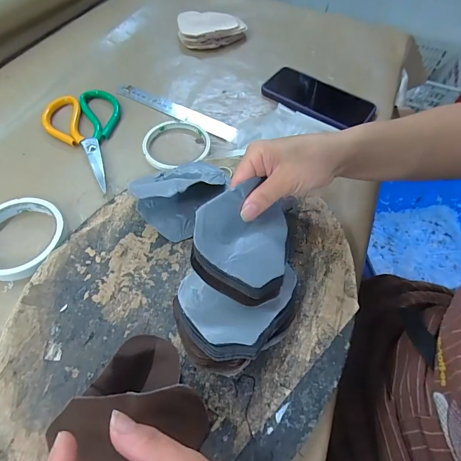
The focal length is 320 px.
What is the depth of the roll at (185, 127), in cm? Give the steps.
Edges: (141, 145), (211, 145)
True span ≈ 9.3 cm
Apparent span = 211 - 141 = 70 px
Distance = focal length * true span / apparent span = 320 * 9.3 / 70 = 42.5 cm
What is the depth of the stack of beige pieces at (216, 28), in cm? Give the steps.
Edges: (178, 30), (247, 30)
True span ≈ 12.3 cm
Apparent span = 247 - 178 = 69 px
Distance = focal length * true span / apparent span = 320 * 12.3 / 69 = 57.0 cm
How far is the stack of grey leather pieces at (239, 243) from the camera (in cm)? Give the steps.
Edges: (253, 176), (253, 306)
True span ≈ 11.6 cm
Apparent span = 306 - 176 = 130 px
Distance = focal length * true span / apparent span = 320 * 11.6 / 130 = 28.6 cm
